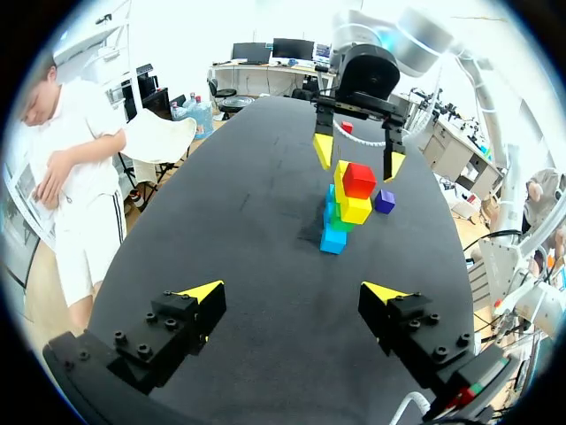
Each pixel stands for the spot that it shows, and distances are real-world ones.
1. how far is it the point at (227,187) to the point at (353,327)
around 30.8 centimetres
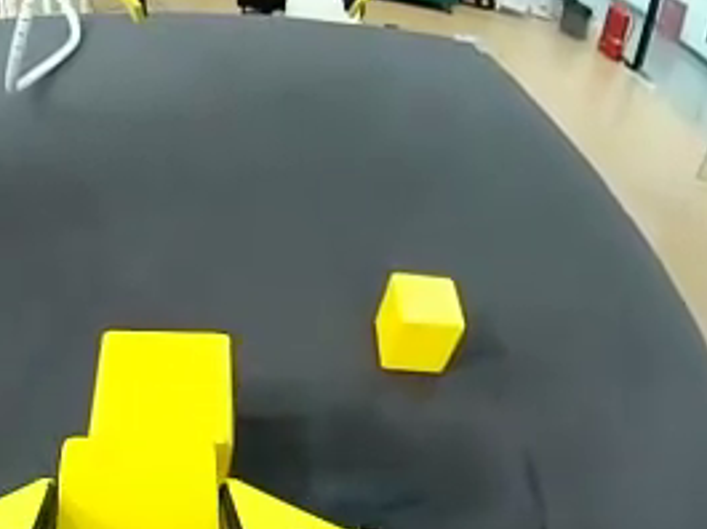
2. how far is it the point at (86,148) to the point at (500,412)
around 28.6 centimetres
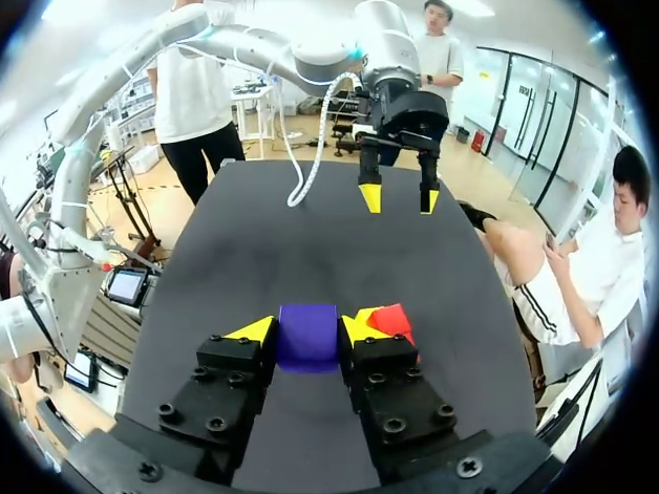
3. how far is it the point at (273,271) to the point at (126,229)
around 198.5 centimetres
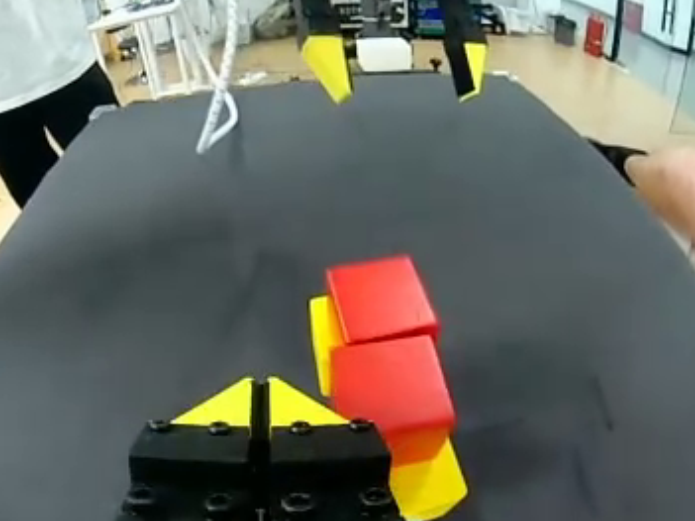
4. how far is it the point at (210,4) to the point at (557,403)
around 383.5 centimetres
